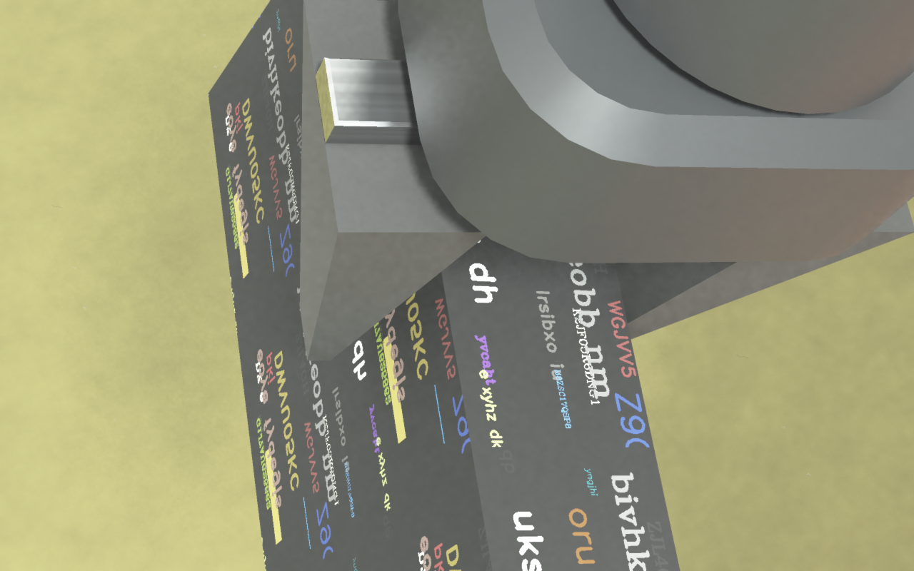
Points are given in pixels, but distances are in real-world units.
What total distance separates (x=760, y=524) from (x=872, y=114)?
135.8 centimetres

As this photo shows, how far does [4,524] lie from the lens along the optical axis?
5.092ft

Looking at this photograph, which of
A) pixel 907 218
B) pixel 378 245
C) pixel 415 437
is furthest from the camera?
pixel 415 437

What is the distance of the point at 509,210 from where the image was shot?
0.761 feet

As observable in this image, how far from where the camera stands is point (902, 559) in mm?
1526

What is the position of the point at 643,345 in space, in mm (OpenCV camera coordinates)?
(175, 56, 1675)

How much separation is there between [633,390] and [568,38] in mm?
112

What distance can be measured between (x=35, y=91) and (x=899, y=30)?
1775mm

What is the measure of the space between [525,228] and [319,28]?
47 millimetres

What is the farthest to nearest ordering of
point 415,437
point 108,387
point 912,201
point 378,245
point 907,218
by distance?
point 912,201
point 108,387
point 415,437
point 907,218
point 378,245

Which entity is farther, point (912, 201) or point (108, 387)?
point (912, 201)

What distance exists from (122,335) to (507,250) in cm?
140.8

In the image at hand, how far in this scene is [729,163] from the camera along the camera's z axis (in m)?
0.22

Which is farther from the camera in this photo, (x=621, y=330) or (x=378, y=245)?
(x=621, y=330)

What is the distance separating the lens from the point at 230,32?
195.5 cm

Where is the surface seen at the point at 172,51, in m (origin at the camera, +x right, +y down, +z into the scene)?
(-0.309, -0.254, 1.936)

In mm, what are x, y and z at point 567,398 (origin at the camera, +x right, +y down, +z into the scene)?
(19, 20, 308)

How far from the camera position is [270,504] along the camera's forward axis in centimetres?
37.1

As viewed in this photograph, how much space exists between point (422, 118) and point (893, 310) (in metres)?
1.52

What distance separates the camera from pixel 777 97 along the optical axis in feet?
0.71

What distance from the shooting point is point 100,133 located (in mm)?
1857

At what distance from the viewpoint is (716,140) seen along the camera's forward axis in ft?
0.72
